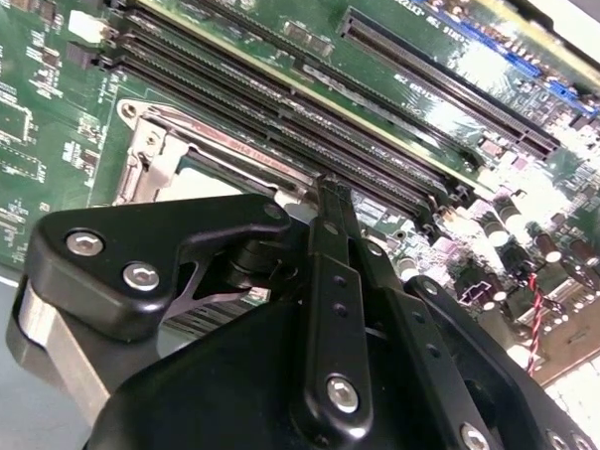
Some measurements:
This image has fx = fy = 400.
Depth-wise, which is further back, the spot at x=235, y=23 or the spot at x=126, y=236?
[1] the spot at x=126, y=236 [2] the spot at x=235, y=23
[2]
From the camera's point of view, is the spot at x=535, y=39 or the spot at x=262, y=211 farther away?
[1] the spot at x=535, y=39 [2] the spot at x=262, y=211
[2]
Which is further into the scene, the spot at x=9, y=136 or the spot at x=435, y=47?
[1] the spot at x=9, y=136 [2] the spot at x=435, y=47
[1]
